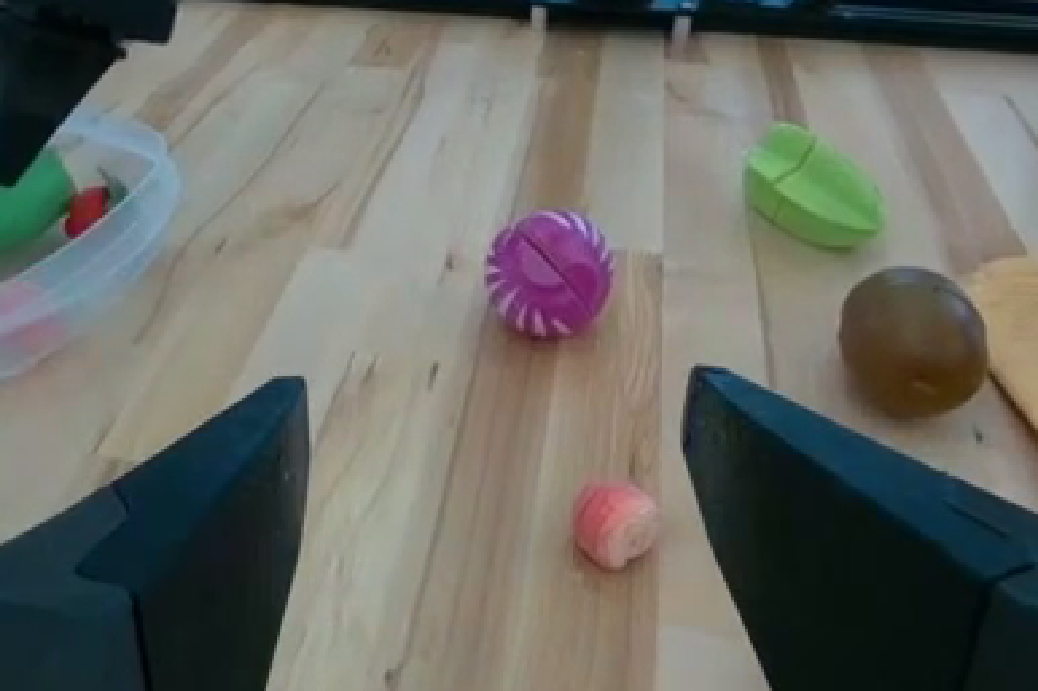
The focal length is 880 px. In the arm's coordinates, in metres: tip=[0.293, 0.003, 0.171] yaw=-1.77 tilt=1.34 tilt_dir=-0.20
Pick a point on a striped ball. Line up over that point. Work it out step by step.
Striped ball: at (549, 259)
Where the gripper would land: below the picture
Error right in the picture ≈ 0.049 m
Error up in the picture ≈ 0.225 m
Picture right, in the arm's axes = (cos(yaw), sin(yaw)) = (cos(-1.77), sin(-1.77)) = (-0.198, -0.980)
Picture up, in the arm's axes = (-sin(yaw), cos(yaw)) = (0.980, -0.198)
Move = error right · picture right + error up · picture up = 0.049 · (-0.198, -0.980) + 0.225 · (0.980, -0.198) = (0.211, -0.093) m
Target = tip + move = (0.293, 0.003) + (0.211, -0.093) = (0.504, -0.090) m
Length of the move = √(0.211² + (-0.093)²) = 0.231 m
Already lined up (within 0.02 m)? 0.231 ≥ 0.02, so no
